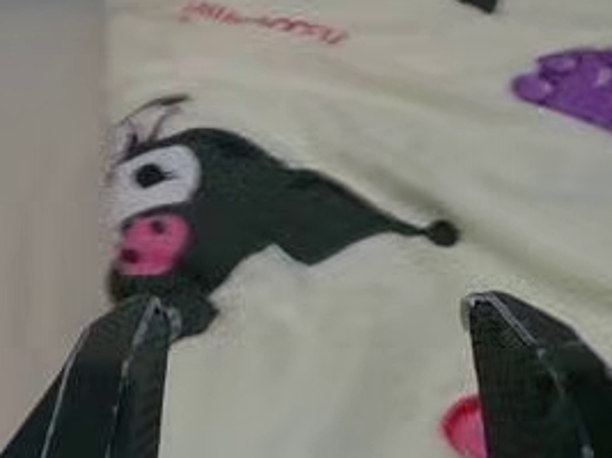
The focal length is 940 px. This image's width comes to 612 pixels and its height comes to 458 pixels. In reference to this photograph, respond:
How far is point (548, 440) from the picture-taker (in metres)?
0.089

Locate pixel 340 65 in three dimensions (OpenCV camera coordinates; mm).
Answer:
(22, -110, 629)

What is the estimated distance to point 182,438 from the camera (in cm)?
34.9

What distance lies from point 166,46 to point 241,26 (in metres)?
0.059

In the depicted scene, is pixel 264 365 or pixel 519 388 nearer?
pixel 519 388

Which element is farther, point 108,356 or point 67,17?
point 67,17

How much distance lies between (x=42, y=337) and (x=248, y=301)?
0.133 m

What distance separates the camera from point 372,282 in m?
0.432

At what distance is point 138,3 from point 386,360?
482 mm

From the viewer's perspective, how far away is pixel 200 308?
1.389ft

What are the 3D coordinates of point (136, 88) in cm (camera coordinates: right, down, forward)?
(-11.6, -9.5, 63.0)

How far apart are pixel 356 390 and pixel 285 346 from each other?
40 mm

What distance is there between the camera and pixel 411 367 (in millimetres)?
382

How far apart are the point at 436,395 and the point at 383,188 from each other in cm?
15.8

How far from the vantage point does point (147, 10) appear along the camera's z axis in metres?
0.749

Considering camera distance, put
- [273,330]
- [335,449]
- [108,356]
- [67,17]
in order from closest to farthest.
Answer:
[108,356]
[335,449]
[273,330]
[67,17]

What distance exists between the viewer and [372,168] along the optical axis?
1.687 feet

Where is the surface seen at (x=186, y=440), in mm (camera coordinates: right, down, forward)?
(-44, 77, 347)

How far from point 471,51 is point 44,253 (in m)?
0.310

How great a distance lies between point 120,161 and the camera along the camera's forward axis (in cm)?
54.9

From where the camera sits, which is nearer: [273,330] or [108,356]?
[108,356]

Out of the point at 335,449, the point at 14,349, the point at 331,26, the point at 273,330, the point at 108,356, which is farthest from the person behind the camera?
the point at 331,26

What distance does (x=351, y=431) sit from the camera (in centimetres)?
35.1
